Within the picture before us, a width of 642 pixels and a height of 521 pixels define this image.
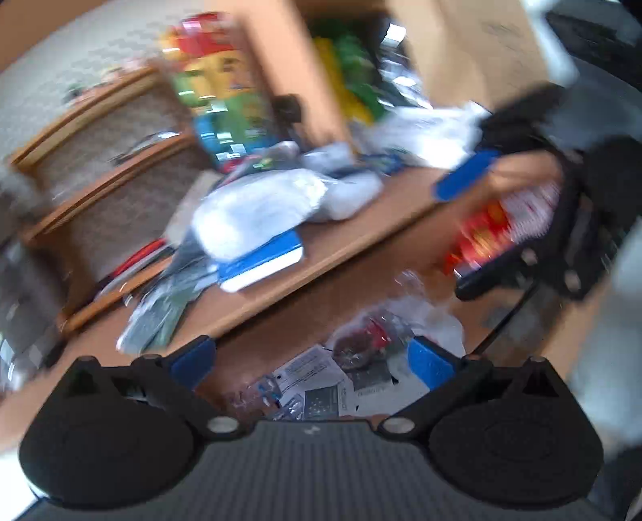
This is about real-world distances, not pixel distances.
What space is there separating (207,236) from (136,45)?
492 mm

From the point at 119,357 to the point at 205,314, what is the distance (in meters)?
0.101

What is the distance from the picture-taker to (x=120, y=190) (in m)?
0.436

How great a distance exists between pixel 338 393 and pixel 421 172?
0.278 m

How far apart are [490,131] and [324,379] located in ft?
1.080

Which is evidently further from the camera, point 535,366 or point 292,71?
point 292,71

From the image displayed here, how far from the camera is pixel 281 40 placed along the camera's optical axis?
1.034ft

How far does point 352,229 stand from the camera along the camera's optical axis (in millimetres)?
254

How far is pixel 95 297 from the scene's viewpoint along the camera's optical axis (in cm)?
31.7

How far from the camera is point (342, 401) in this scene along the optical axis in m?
0.326

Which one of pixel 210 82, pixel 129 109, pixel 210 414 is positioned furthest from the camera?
pixel 129 109

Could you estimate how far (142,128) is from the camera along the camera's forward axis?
16.74 inches

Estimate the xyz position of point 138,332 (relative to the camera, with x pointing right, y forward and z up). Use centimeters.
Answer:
(-15.4, 21.4, -6.0)

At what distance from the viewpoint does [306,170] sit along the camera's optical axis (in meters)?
0.217

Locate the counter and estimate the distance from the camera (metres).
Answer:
(361, 237), 0.237 metres

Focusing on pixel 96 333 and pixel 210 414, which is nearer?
pixel 210 414

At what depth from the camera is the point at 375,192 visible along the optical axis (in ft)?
0.964

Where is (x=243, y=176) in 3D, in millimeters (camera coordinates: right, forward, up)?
(-59, 218, 65)
